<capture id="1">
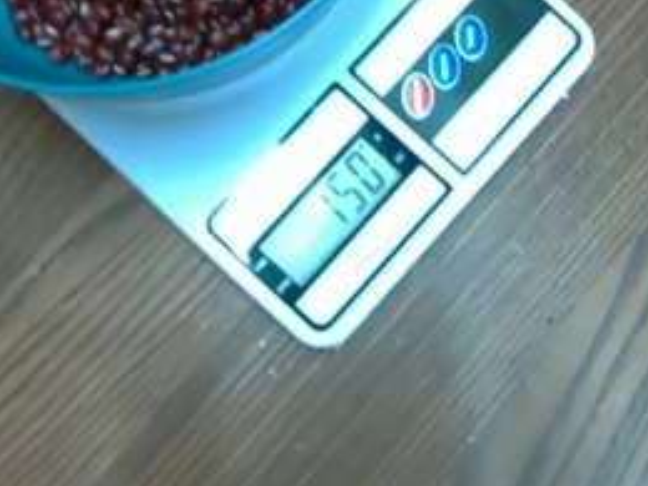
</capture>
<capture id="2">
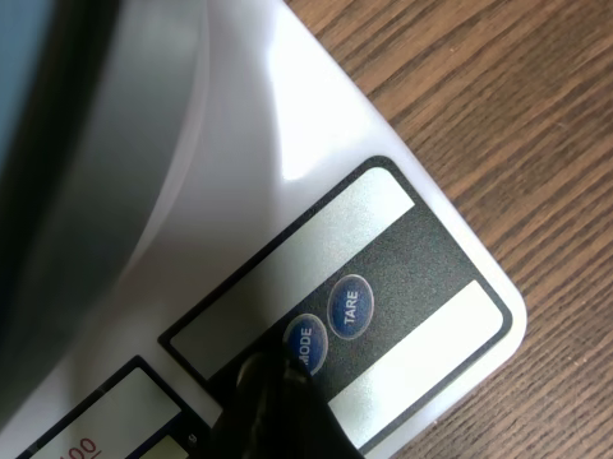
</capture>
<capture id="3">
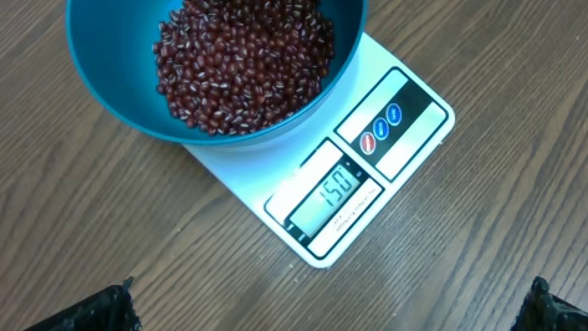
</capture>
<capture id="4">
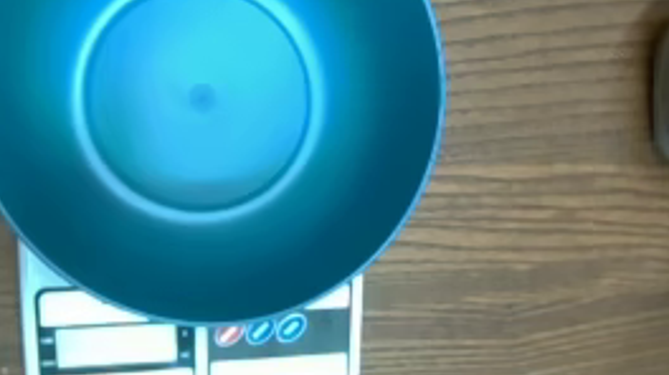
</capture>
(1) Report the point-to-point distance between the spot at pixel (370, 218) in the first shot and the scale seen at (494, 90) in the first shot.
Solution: 6.3 cm
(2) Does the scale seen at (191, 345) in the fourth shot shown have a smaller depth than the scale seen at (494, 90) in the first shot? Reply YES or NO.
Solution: NO
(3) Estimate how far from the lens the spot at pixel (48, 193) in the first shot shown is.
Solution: 30.4 cm
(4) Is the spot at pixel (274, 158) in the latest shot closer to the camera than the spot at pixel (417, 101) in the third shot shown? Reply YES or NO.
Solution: NO
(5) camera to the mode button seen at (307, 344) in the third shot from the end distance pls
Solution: 9.9 cm
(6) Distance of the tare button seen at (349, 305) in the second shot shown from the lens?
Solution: 9.9 cm
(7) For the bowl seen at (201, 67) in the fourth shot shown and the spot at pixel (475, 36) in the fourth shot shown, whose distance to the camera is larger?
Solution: the spot at pixel (475, 36) in the fourth shot shown
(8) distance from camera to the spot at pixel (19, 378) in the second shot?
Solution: 9.2 cm
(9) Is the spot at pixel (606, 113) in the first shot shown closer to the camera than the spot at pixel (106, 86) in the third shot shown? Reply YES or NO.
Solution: NO
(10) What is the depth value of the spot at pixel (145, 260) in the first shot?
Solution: 29.9 cm
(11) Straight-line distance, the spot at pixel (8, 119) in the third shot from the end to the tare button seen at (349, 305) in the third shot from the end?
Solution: 9.1 cm
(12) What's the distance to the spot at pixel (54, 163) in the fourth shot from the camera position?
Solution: 32.0 cm
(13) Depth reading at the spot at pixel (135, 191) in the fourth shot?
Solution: 34.6 cm
